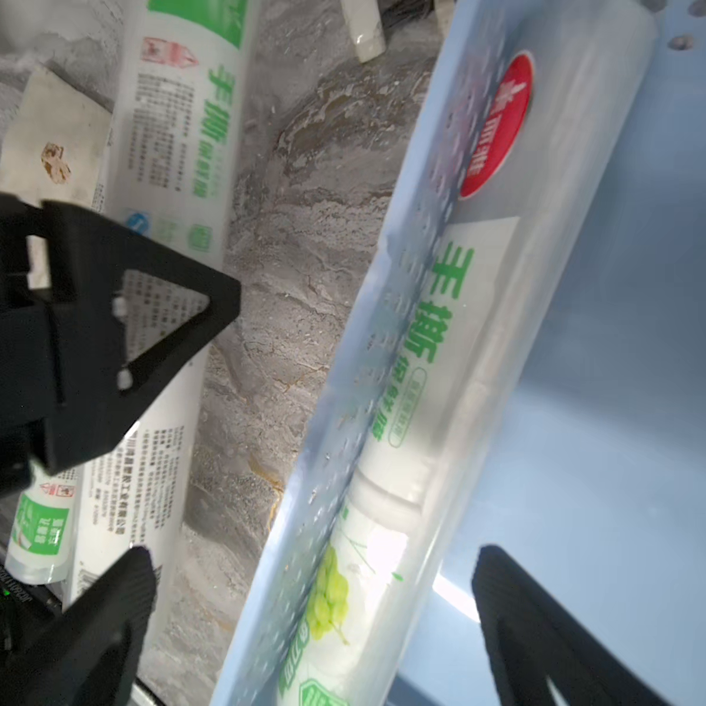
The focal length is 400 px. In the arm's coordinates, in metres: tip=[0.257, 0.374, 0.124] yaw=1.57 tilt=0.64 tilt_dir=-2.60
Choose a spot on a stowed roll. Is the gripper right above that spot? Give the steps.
Stowed roll: at (442, 306)
Where the gripper would land: (384, 494)
Offset right in the picture ≈ 0.024 m
Offset up in the picture ≈ 0.069 m
Picture right, in the arm's axes = (cos(yaw), sin(yaw)) = (cos(1.57), sin(1.57)) = (0.001, 1.000)
Picture up, in the arm's axes = (-sin(yaw), cos(yaw)) = (-1.000, 0.001)
Move = offset right × picture right + offset up × picture up = 0.024 × (0.001, 1.000) + 0.069 × (-1.000, 0.001) = (-0.069, 0.024) m
Target = tip + move = (0.257, 0.374) + (-0.069, 0.024) = (0.188, 0.398) m
Distance to move = √((-0.069)² + 0.024²) = 0.073 m
Lined up (within 0.02 m)? 0.073 ≥ 0.02, so no
